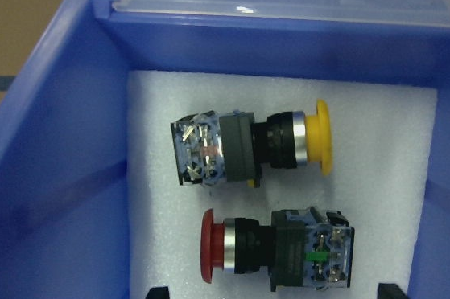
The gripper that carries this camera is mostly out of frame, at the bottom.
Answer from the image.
What left-right and up-down translation of the end effector aligns it with the white foam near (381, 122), leaving depth alone in millimeters? Reply in plain English.
Roughly 66 mm to the right and 75 mm up.
Operator check: the bin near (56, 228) left or right of TCP? Reply in plain English.
Pretty sure it's left.
Suppose you drive the end effector forward by 120 mm. Would you still come up short of the white foam? Return a boolean.
false
